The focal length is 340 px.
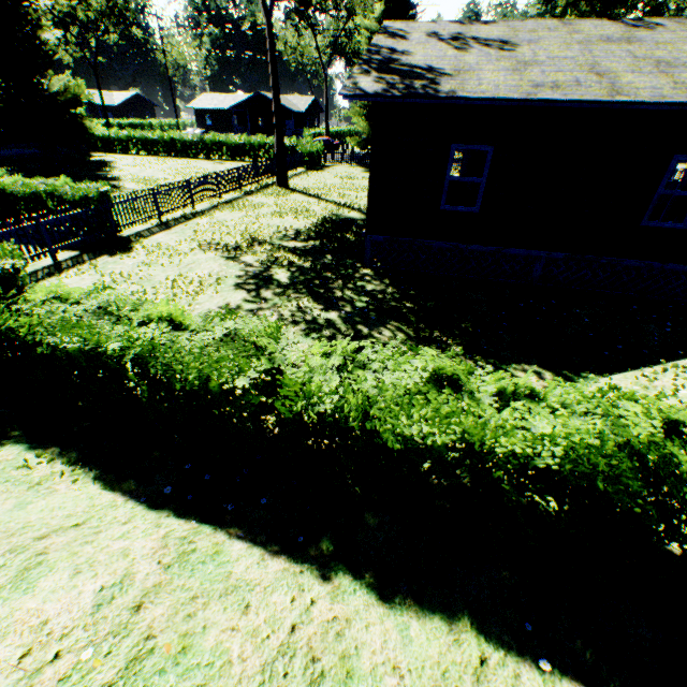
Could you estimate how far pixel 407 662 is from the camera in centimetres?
293

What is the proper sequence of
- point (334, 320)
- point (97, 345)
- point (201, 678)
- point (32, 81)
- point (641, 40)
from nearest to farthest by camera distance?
point (201, 678) < point (97, 345) < point (334, 320) < point (641, 40) < point (32, 81)

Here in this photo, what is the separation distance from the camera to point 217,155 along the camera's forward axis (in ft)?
113

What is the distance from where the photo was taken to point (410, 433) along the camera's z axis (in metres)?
3.41

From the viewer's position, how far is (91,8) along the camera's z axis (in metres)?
42.4

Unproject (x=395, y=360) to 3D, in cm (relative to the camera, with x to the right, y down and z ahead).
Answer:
(60, 19, 394)

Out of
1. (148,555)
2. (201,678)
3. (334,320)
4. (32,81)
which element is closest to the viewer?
(201,678)

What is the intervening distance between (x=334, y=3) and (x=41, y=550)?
187 ft

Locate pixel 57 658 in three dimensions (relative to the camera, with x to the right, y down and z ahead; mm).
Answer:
(-1923, 2117, 2309)

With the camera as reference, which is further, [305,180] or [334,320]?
[305,180]

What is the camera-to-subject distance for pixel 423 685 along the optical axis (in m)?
2.81

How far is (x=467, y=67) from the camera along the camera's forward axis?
8.34 m

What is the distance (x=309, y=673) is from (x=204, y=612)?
3.17ft

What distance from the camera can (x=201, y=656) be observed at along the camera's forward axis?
8.15 feet

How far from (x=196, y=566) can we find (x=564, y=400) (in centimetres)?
404

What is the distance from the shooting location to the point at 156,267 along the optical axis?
10555 mm

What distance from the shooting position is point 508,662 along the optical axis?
303 centimetres

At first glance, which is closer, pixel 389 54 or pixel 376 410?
pixel 376 410

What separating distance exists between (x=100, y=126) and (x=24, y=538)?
40.4m

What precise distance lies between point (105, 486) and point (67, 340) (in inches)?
74.4

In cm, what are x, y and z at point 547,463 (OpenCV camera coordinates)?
(182, 107, 306)

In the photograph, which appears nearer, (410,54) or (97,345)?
(97,345)

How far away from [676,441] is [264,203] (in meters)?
19.0
